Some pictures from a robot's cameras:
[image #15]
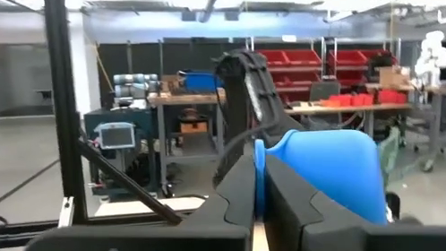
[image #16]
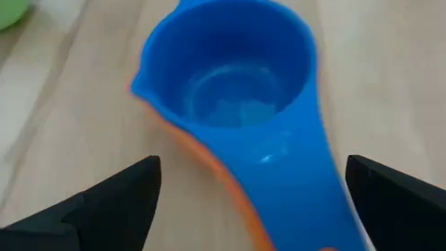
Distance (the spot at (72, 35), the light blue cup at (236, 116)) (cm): 15
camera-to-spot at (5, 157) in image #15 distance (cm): 399
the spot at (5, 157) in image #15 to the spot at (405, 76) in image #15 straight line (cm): 534
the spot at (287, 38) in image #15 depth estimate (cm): 446
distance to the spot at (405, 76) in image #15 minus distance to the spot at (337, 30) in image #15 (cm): -130
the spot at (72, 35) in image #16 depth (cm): 22
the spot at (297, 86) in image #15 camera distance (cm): 422
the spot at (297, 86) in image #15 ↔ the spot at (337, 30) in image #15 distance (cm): 140
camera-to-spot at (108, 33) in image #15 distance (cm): 454
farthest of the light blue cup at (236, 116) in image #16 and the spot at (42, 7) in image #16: spot at (42, 7) in image #16
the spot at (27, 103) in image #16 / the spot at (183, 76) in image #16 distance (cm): 12
